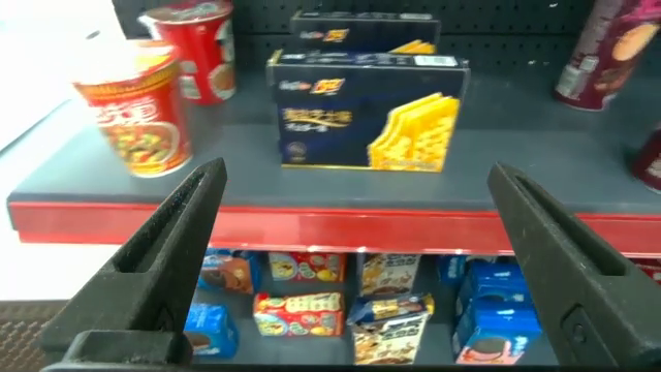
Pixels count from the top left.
To bring the red noodle cup into the middle of the view after focusing on the red shelf lip, should I tell the operator to pan right or left? Left
Plotting raw top-origin pixel (x, y) centers on a standard y-up chart, which point sits nearer the chart's top, the red noodle cup or the red shelf lip? The red shelf lip
If you crop this photo a little at a time from the bottom edge, which of the red shelf lip or the red noodle cup gets cut off first? The red shelf lip
Leave the rightmost of the two items and take the other. Which one gets taken, the red shelf lip or the red noodle cup? The red noodle cup
